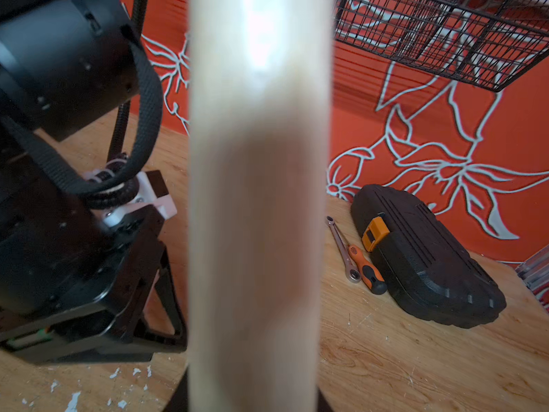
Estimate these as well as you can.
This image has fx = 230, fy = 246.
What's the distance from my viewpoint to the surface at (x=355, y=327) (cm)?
approximately 32.4 centimetres

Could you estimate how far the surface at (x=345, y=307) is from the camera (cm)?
approximately 34.3 centimetres

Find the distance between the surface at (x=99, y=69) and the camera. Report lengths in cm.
approximately 9.5 centimetres

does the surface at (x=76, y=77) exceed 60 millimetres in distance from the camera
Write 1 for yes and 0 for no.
1

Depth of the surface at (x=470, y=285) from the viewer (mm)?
approximately 358 millimetres

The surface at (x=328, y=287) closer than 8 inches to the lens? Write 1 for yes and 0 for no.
0

